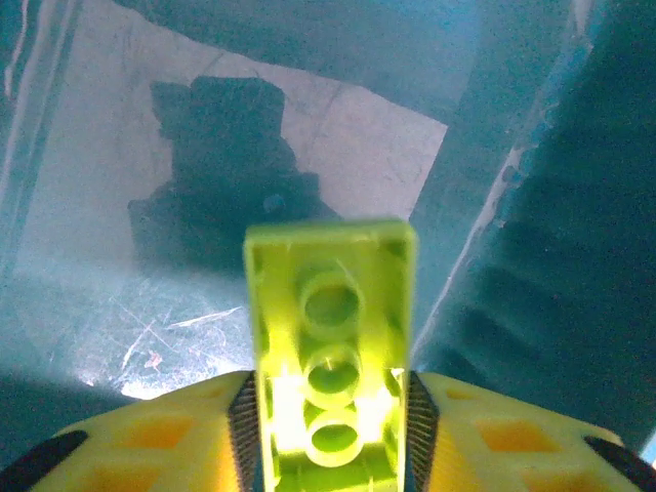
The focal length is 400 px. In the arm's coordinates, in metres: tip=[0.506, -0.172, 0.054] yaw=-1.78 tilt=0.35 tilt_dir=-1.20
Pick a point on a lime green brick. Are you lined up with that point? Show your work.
Lime green brick: pixel (329, 309)
Spot straight below the gripper: (333, 392)
Error right in the image ≈ -0.001 m
Error up in the image ≈ 0.022 m
Image right, in the arm's axes = (cos(yaw), sin(yaw)) = (cos(-1.78), sin(-1.78)) = (-0.208, -0.978)
Image up, in the arm's axes = (-sin(yaw), cos(yaw)) = (0.978, -0.208)
Move = error right × image right + error up × image up = -0.001 × (-0.208, -0.978) + 0.022 × (0.978, -0.208) = (0.022, -0.004) m
New position = tip + move = (0.506, -0.172) + (0.022, -0.004) = (0.528, -0.176) m
Length of the move = √(0.022² + (-0.004)²) = 0.022 m
Lined up (within 0.02 m)? 0.022 ≥ 0.02, so no
